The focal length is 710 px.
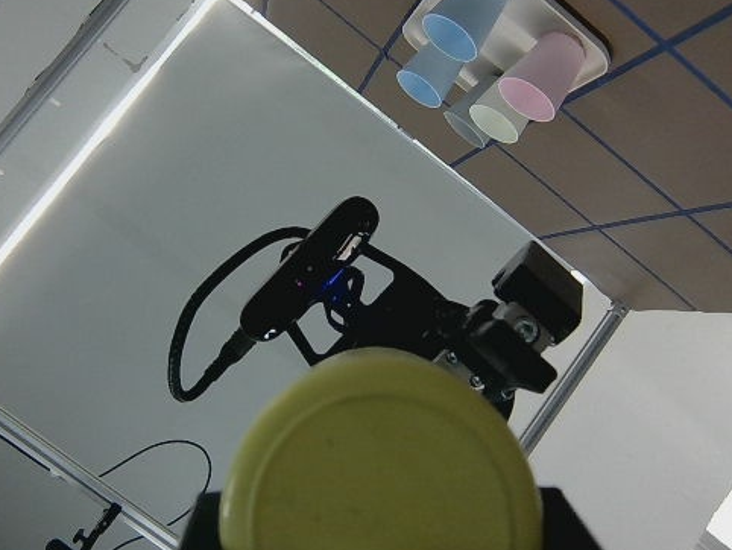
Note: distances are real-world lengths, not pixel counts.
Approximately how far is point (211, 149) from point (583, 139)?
66.71 inches

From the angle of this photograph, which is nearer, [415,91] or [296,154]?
[415,91]

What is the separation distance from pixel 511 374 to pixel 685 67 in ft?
2.087

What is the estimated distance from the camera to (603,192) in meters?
1.129

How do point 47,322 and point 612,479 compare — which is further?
point 612,479

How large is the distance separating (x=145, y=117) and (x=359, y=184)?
0.789 meters

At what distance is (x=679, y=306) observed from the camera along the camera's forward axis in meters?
1.326

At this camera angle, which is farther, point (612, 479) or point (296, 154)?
point (612, 479)

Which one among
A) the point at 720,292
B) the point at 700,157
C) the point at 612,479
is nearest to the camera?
the point at 700,157

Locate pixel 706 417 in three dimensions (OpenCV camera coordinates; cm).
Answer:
(129.9, 54.2, 277.8)

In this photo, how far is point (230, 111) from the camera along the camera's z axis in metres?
2.475

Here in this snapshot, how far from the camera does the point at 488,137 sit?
1.029 metres

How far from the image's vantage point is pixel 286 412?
13.1cm

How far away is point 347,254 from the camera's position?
1.108 feet

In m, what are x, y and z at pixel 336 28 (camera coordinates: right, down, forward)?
(-0.051, -0.427, 1.217)

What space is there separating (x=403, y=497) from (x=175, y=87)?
2514 millimetres

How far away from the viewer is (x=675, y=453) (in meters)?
2.755

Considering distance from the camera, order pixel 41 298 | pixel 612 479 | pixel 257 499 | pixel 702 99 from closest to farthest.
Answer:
1. pixel 257 499
2. pixel 702 99
3. pixel 41 298
4. pixel 612 479

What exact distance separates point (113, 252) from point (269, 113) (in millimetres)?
737

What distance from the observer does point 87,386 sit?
7.833 feet

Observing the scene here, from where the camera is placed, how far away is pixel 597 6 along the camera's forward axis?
0.767 m

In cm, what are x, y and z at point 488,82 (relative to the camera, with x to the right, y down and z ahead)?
(17.2, -27.2, 100.9)

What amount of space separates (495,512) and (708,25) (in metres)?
0.702
